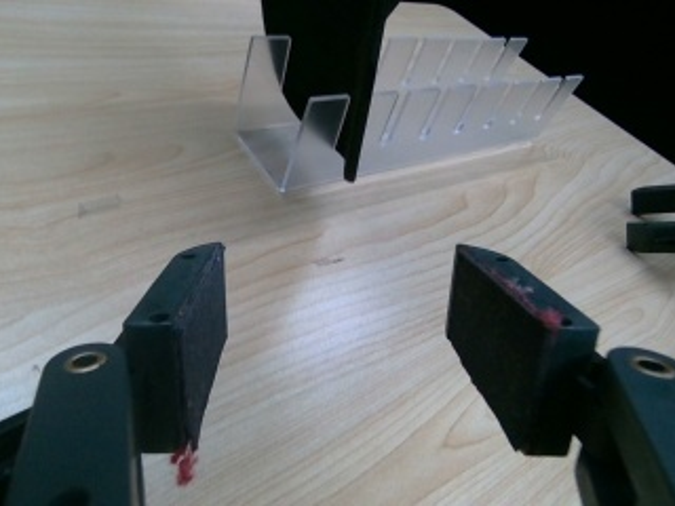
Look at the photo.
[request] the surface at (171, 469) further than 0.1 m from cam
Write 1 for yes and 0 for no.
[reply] 1
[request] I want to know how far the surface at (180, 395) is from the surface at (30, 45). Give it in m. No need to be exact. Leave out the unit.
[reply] 0.34
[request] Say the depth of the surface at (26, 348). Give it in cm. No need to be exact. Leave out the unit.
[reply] 17
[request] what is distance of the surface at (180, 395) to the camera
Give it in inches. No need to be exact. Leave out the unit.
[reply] 3
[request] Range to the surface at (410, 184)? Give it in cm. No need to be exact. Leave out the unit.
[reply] 34
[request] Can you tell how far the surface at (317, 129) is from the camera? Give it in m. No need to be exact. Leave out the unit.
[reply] 0.26
